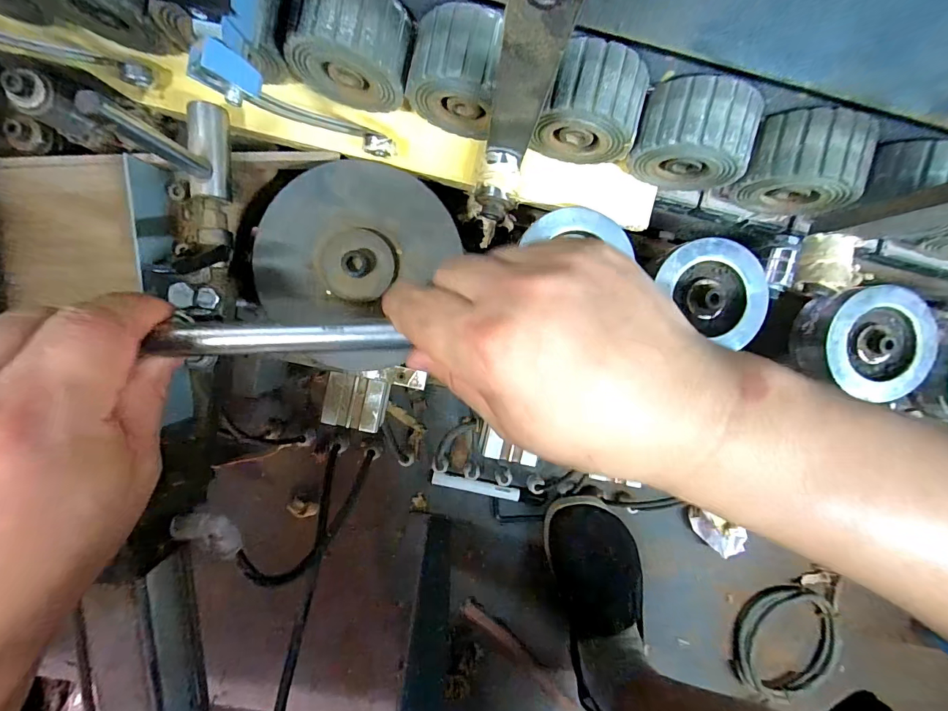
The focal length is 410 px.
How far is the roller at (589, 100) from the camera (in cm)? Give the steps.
Edge pixels: (619, 42), (573, 163)
Actual size ~ 6.7 cm
Size in pixels = sqrt((619 - 573)**2 + (163 - 42)**2) = 129 px
Depth = focal length * actual size / size in pixels = 410 * 6.7 / 129 = 21.3 cm
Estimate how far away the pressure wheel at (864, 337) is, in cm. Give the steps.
Edge pixels: (789, 344), (939, 344)
Actual size ~ 9.9 cm
Size in pixels = 939 - 789 = 150 px
Depth = focal length * actual size / size in pixels = 410 * 9.9 / 150 = 27.1 cm
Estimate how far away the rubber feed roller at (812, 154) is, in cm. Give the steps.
Edge pixels: (728, 187), (865, 186)
Actual size ~ 7.5 cm
Size in pixels = sqrt((865 - 728)**2 + (187 - 186)**2) = 137 px
Depth = focal length * actual size / size in pixels = 410 * 7.5 / 137 = 22.4 cm
